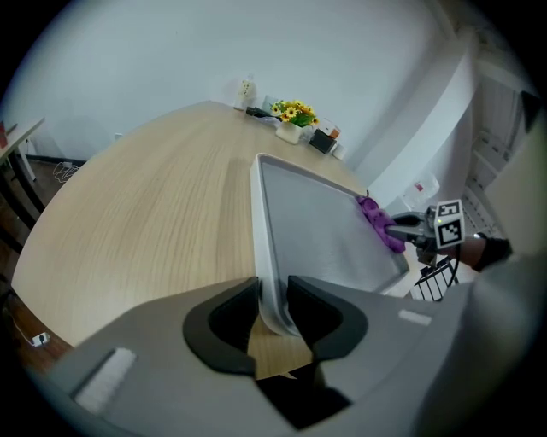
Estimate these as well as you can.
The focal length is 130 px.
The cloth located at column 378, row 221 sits 27.9 centimeters from the camera.
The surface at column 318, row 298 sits 6.4 centimeters from the camera.
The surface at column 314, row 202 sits 20.7 centimeters from the camera.
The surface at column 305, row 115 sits 42.1 centimeters from the camera.
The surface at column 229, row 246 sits 12.5 centimeters from the camera.
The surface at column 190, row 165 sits 17.4 centimeters from the camera.
